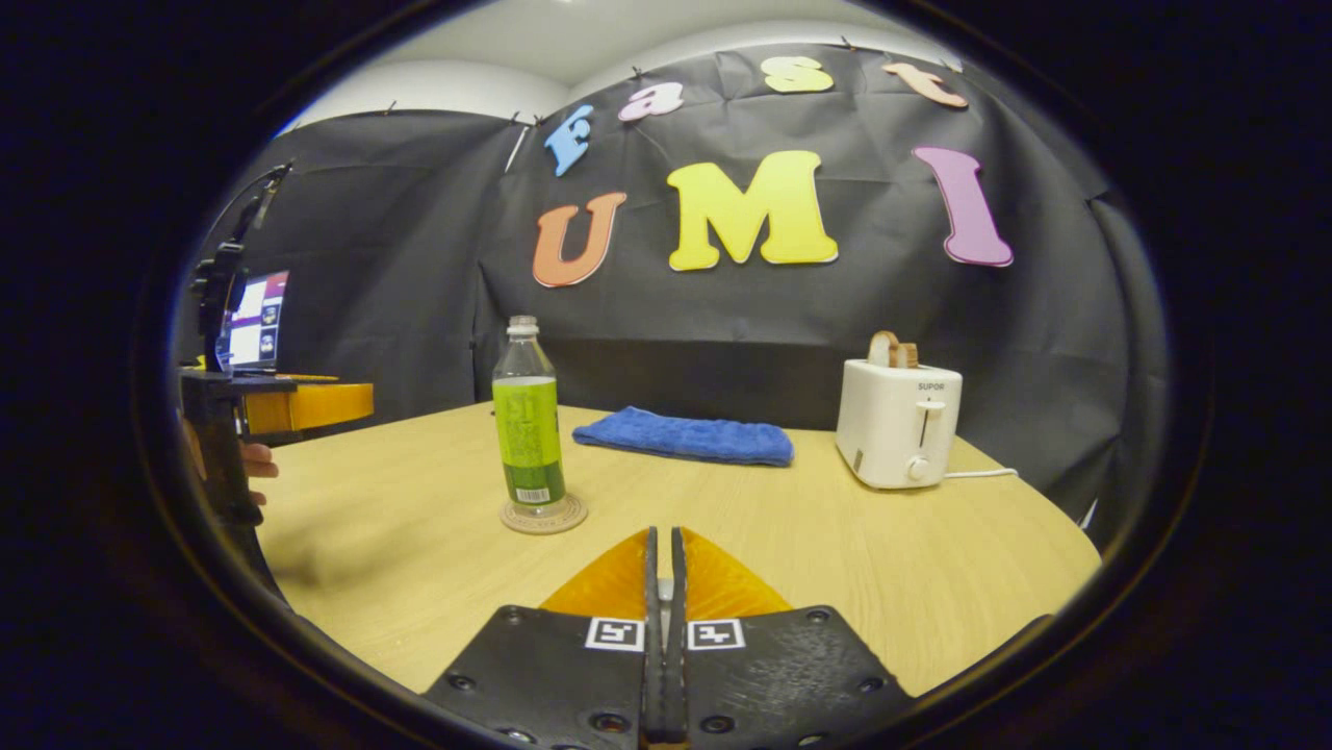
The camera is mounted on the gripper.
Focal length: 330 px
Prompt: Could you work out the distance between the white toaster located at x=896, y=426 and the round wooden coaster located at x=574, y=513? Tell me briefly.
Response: Straight line: 36.2cm.

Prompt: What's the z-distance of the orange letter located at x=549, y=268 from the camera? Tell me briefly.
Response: 81.3cm.

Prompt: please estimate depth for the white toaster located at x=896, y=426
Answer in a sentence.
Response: Its depth is about 30.7cm.

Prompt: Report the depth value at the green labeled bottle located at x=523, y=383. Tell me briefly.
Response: Somewhere near 25.5cm.

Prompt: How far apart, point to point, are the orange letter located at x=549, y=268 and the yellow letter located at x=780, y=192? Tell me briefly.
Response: Around 62.2cm, point to point.

